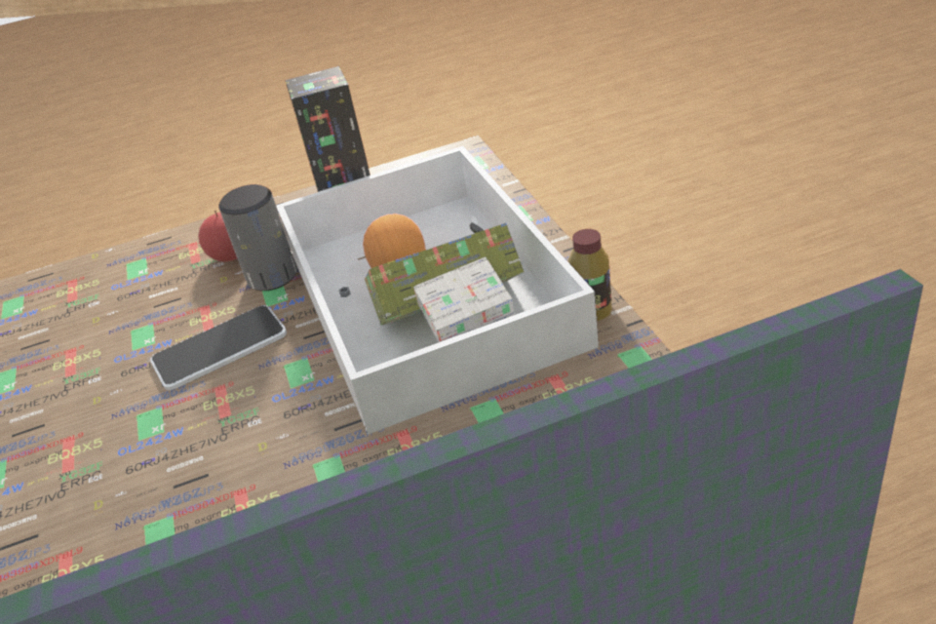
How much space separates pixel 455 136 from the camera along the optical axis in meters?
2.966

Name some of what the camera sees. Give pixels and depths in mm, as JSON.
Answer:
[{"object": "phone", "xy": [216, 347], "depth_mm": 1028}]

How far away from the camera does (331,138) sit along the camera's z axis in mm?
1133

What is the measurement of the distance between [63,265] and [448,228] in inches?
21.81

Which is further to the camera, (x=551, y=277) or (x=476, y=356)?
(x=551, y=277)

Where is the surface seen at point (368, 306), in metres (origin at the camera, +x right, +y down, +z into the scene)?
(-0.120, -0.006, 1.056)

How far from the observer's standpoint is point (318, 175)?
1.157m

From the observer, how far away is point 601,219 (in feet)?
8.000

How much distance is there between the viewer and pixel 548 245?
973mm

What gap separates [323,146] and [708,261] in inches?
52.81

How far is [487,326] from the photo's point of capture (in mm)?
877

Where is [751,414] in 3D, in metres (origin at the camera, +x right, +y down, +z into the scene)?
(0.177, 0.064, 0.550)

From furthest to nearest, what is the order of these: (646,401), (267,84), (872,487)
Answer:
(267,84) > (872,487) > (646,401)

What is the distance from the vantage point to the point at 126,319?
1.117 meters

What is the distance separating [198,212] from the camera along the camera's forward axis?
2821 millimetres

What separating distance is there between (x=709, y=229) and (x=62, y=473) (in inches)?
71.08

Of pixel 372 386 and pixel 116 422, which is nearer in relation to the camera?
pixel 372 386

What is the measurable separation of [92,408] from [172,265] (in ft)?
0.902
